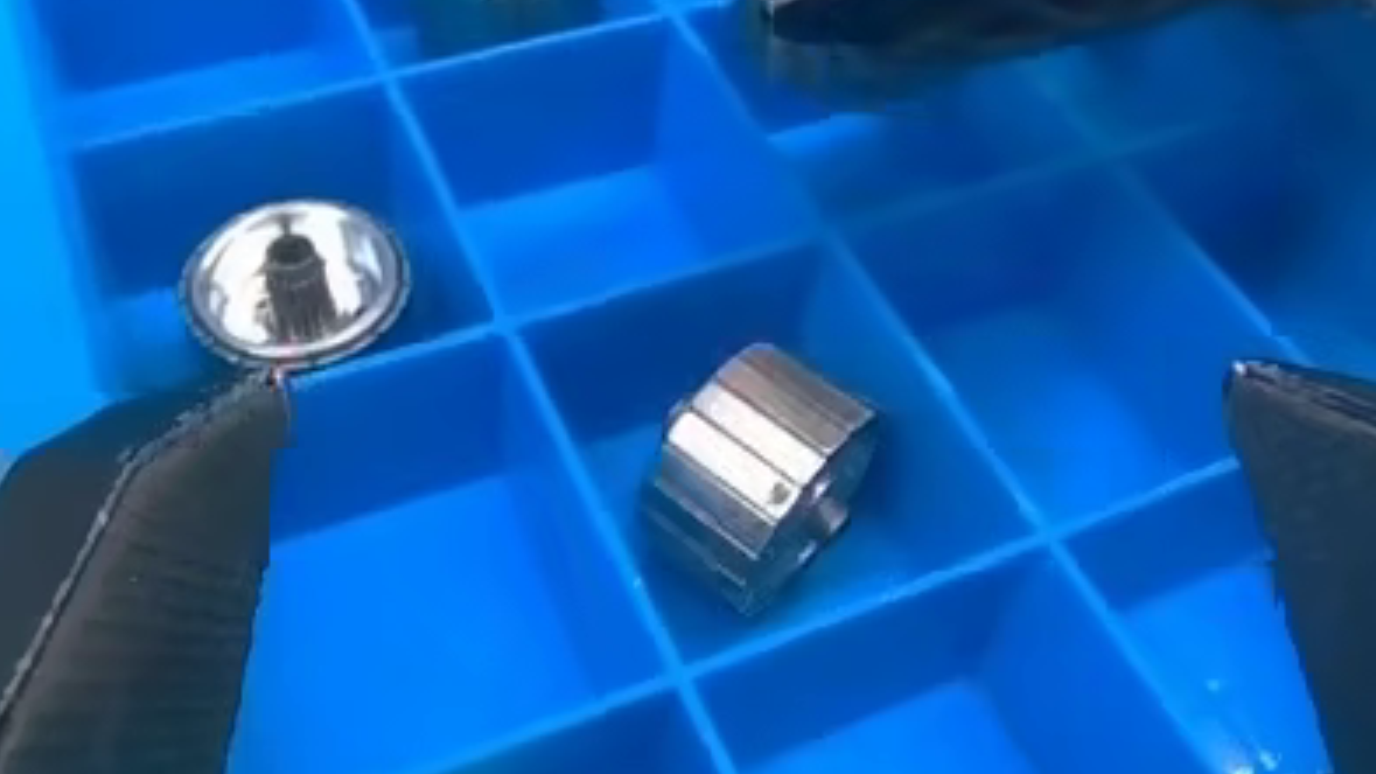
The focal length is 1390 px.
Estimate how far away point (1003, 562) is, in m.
0.185
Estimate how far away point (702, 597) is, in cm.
20.8
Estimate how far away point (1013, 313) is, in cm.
24.4
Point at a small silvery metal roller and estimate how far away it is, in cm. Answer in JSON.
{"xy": [765, 453], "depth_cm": 19.6}
